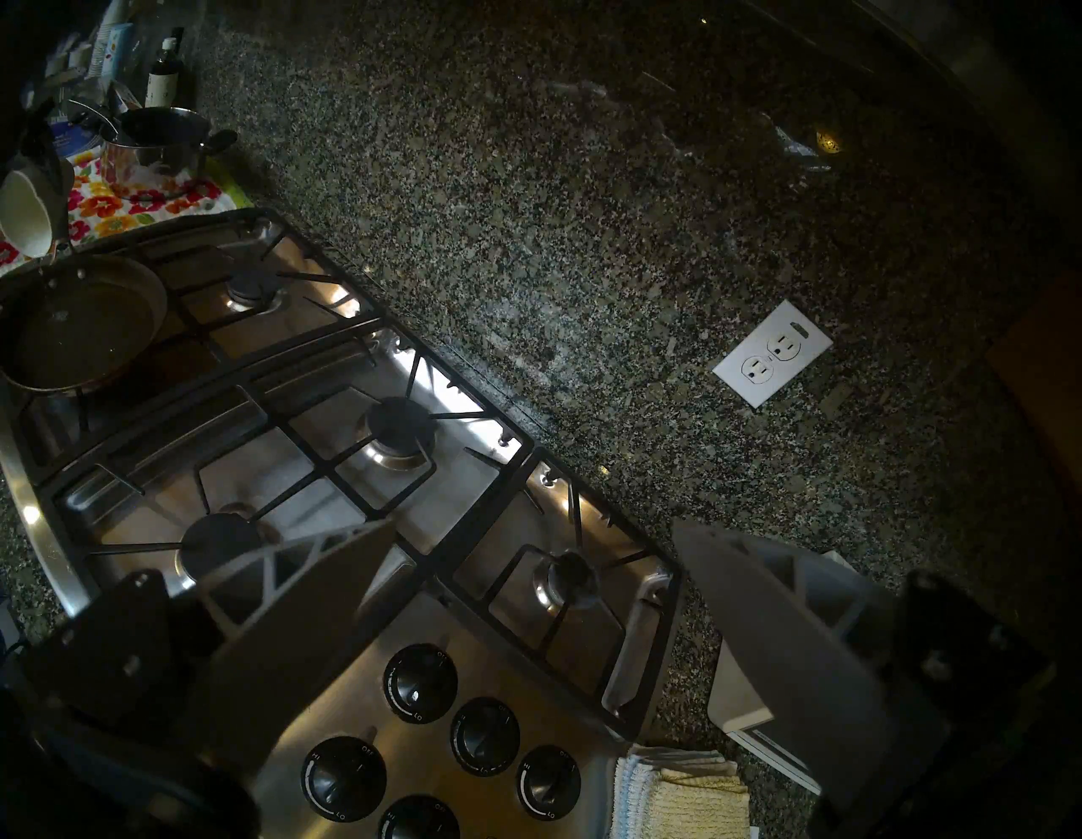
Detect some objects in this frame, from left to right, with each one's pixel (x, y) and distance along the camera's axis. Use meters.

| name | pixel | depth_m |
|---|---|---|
| stainless steel gas cooktop | [276, 400] | 0.435 |
| white electrical outlet | [786, 341] | 0.423 |

